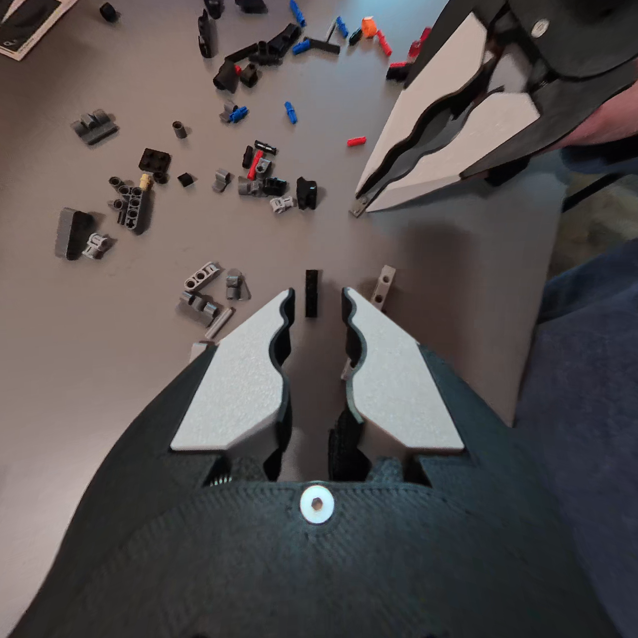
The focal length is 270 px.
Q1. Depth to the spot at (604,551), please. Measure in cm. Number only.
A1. 12.2

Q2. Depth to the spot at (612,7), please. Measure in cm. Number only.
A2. 11.1

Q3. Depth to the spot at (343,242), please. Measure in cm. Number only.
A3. 19.8

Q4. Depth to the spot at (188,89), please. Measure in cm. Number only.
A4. 20.6

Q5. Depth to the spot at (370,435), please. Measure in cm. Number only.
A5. 6.8

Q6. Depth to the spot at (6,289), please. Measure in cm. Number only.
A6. 16.3

